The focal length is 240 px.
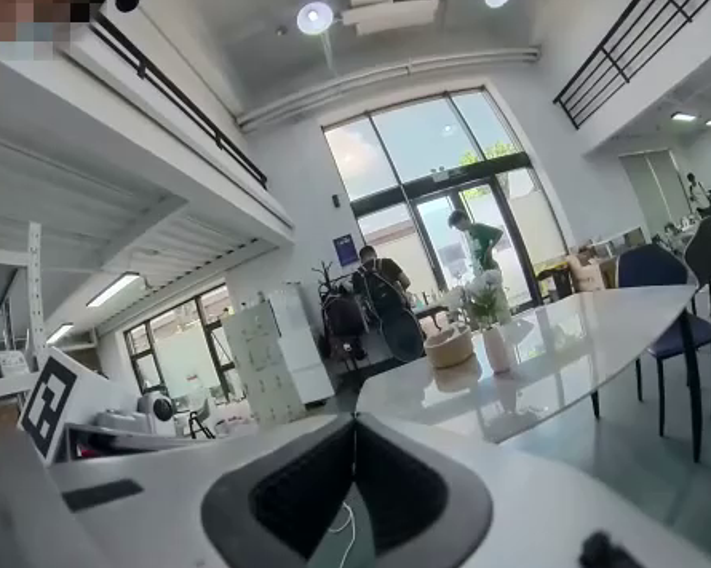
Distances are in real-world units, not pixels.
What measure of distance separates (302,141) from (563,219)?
512.6 centimetres

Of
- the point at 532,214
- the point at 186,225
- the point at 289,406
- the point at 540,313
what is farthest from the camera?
the point at 532,214

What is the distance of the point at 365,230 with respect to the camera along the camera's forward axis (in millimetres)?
4183

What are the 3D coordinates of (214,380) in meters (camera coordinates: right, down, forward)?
(-2.826, 1.921, 4.228)

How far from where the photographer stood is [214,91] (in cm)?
311.7

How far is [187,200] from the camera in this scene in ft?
6.403

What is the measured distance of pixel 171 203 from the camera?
6.508 ft

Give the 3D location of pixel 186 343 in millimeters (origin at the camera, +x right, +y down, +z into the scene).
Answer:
(-3554, 1228, 4363)

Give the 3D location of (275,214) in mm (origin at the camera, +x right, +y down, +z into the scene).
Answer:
(-1195, -1052, 3474)

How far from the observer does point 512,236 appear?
4.013 meters

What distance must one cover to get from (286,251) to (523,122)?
5.284 meters

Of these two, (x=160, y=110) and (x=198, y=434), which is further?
(x=198, y=434)

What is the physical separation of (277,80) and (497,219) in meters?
5.056

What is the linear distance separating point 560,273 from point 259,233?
4.998 meters

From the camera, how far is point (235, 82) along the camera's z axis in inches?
137.83

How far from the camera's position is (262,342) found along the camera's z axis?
344.0 cm

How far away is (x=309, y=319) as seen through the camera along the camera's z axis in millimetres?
3629

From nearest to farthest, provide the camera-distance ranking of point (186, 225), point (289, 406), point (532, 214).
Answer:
1. point (186, 225)
2. point (289, 406)
3. point (532, 214)

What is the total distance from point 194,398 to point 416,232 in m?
4.968

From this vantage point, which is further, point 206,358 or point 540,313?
point 206,358

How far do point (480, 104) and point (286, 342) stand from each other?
20.444 ft

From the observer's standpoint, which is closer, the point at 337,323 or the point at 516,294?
the point at 337,323

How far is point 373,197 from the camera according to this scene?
4183mm
